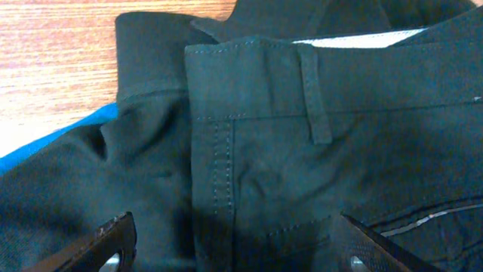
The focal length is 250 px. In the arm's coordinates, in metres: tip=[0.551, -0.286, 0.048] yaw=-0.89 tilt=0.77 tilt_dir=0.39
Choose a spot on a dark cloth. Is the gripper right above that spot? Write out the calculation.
Dark cloth: pixel (118, 166)
Spot straight below the gripper: (227, 223)
Offset right in the picture ≈ -0.052 m
Offset up in the picture ≈ 0.026 m
Picture right, in the arm's axes = (cos(yaw), sin(yaw)) = (cos(-0.89), sin(-0.89)) = (0.629, -0.777)
Picture up, in the arm's axes = (-sin(yaw), cos(yaw)) = (0.777, 0.629)
Move = offset right · picture right + offset up · picture up = -0.052 · (0.629, -0.777) + 0.026 · (0.777, 0.629) = (-0.013, 0.057) m
New position = tip + move = (0.551, -0.286) + (-0.013, 0.057) = (0.538, -0.229) m
Length of the move = √((-0.013)² + 0.057²) = 0.058 m
Lined up (within 0.02 m)? 0.058 ≥ 0.02, so no
